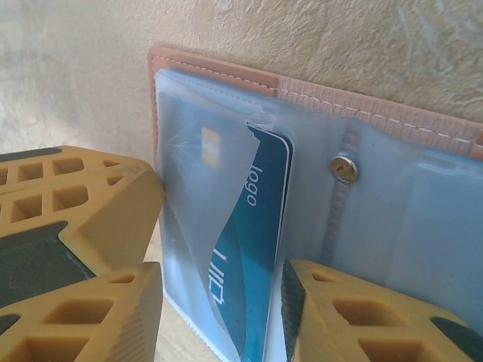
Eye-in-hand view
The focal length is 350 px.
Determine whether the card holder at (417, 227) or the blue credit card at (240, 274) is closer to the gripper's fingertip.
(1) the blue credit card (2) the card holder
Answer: 1
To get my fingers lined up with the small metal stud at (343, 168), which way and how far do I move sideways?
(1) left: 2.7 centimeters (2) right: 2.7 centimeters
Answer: 2
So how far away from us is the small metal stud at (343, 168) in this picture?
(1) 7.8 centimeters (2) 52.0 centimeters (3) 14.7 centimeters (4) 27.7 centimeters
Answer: 1
